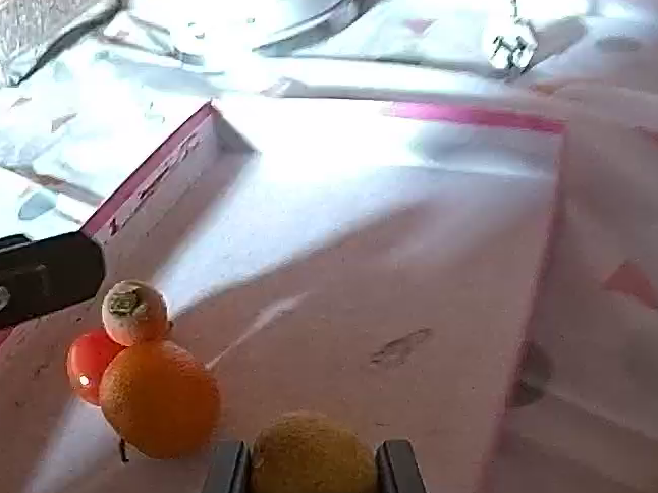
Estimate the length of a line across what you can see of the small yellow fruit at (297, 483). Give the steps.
Actual size ~ 2.2 cm
Opposite edges: (251, 483), (376, 483)
Size in the image = 376 - 251 = 125 px
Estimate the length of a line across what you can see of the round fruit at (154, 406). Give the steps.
Actual size ~ 3.4 cm
Opposite edges: (124, 441), (197, 360)
Size in the image = sqrt((197 - 124)**2 + (441 - 360)**2) = 109 px
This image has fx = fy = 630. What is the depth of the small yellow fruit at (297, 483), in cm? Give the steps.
Depth = focal length * actual size / size in the image = 630 * 2.2 / 125 = 11.1 cm
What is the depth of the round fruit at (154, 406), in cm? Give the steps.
Depth = focal length * actual size / size in the image = 630 * 3.4 / 109 = 19.7 cm
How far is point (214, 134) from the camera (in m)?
0.327
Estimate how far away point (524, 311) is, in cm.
21.5
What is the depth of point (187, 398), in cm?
18.5
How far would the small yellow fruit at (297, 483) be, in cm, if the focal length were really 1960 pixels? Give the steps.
Depth = focal length * actual size / size in the image = 1960 * 2.2 / 125 = 34.5 cm
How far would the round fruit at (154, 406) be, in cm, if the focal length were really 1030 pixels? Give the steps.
Depth = focal length * actual size / size in the image = 1030 * 3.4 / 109 = 32.1 cm
